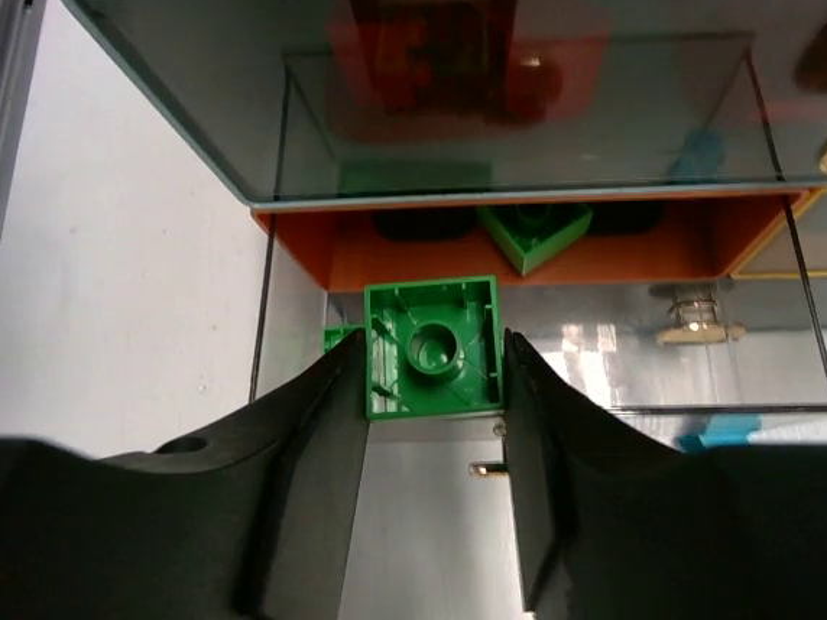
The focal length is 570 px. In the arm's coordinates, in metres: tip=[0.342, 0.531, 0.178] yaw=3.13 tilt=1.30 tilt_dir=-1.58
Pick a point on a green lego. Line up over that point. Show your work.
Green lego: at (431, 347)
Spot straight below the gripper: (439, 344)
Error right in the image ≈ -0.001 m
Error up in the image ≈ -0.004 m
Image right, in the arm's axes = (cos(yaw), sin(yaw)) = (cos(3.13), sin(3.13)) = (-1.000, 0.012)
Image up, in the arm's axes = (-sin(yaw), cos(yaw)) = (-0.012, -1.000)
Move = error right · image right + error up · image up = -0.001 · (-1.000, 0.012) + (-0.004) · (-0.012, -1.000) = (0.001, 0.004) m
Goal = tip + move = (0.342, 0.531) + (0.001, 0.004) = (0.343, 0.535) m
Length of the move = √(0.001² + 0.004²) = 0.004 m
Lined up already (within 0.02 m)? 0.004 < 0.02, so yes
